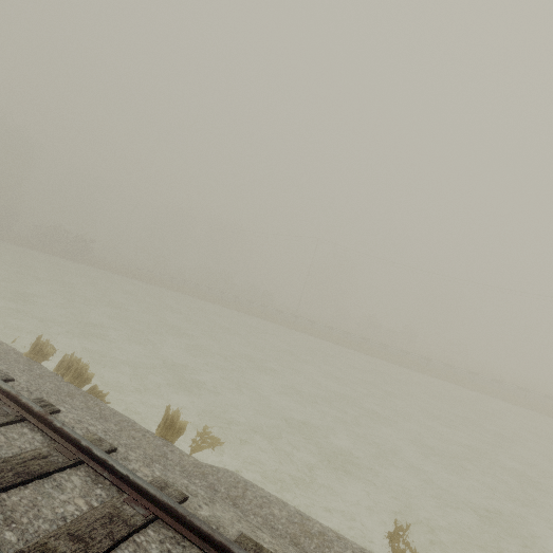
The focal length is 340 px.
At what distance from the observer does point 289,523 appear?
480 centimetres

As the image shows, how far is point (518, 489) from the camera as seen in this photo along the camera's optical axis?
10965 mm

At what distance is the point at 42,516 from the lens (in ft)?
12.1

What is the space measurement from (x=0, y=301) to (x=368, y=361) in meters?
25.3

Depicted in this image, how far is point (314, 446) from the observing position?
10176 mm

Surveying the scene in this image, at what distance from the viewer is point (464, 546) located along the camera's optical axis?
731 cm

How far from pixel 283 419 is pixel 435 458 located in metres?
5.55

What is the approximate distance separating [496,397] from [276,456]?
2534 cm

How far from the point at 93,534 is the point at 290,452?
6673 millimetres

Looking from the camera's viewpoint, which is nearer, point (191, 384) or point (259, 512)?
point (259, 512)

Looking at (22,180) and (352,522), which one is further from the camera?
(22,180)

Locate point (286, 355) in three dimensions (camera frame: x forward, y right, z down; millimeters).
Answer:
(21959, 661, 5182)

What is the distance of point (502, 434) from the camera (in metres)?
17.1

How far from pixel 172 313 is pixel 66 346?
42.8 feet

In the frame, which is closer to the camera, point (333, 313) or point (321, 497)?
point (321, 497)

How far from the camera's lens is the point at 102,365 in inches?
472

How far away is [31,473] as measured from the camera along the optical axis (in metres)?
4.19

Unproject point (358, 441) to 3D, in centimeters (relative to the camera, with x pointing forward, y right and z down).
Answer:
(1151, 284, 566)

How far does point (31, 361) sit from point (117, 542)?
5913 mm

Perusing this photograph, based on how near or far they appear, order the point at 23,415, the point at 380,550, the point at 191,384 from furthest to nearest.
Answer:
the point at 191,384 → the point at 380,550 → the point at 23,415

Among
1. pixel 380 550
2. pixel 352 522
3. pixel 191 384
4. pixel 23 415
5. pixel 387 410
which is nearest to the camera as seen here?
pixel 23 415
